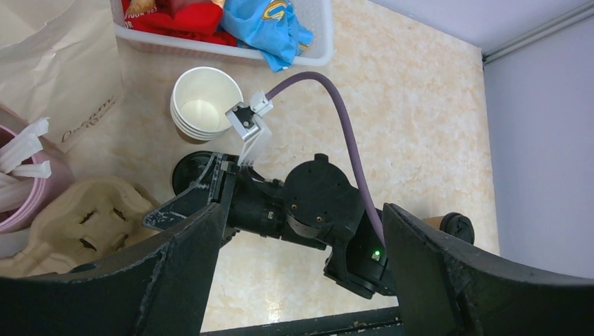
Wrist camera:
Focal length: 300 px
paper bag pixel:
column 56, row 63
